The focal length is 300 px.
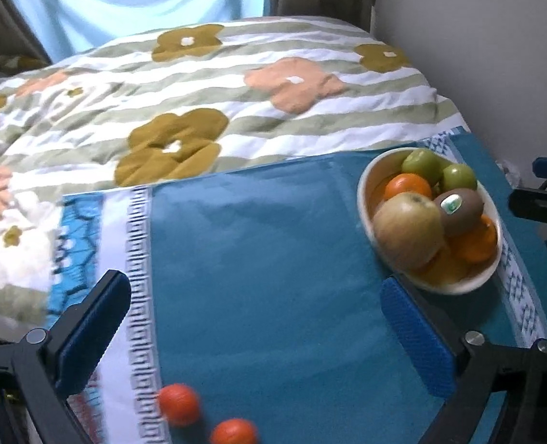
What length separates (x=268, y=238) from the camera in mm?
320

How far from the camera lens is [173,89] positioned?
759mm

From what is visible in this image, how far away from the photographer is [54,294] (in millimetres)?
260

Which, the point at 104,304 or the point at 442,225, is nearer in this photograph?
the point at 104,304

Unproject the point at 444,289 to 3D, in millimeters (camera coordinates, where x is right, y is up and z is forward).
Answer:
(168, -70, 253)

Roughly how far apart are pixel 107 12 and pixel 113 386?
59.82 inches

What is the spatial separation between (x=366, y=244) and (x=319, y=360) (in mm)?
136

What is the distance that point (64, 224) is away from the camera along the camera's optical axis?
0.309m

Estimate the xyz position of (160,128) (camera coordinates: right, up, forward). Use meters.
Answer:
(-0.281, 0.228, 0.671)

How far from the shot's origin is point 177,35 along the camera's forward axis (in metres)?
0.922

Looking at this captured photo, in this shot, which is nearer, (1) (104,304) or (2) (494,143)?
(1) (104,304)

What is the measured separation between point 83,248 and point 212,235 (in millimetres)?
158

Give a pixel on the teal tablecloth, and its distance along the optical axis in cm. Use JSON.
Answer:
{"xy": [259, 260], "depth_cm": 30.6}

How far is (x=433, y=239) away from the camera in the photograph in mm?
238

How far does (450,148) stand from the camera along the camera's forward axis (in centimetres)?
40.6

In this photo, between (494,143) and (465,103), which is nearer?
(494,143)

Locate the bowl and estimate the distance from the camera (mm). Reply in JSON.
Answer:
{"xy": [471, 282], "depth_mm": 263}

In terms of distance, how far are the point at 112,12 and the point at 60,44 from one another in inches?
12.98

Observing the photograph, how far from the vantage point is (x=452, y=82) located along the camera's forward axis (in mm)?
889
